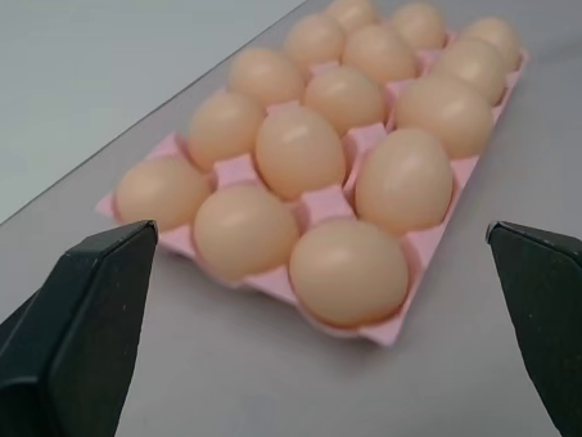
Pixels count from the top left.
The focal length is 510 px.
the spot at (264,203)/the spot at (246,433) closer to camera: the spot at (246,433)
measured depth of the carton at (382,328): 17 cm
the spot at (161,39) depth estimate: 38 cm
camera depth of the spot at (371,270): 17 cm
distance the spot at (246,433) to the carton at (382,328): 6 cm
the spot at (461,151) z-depth: 22 cm
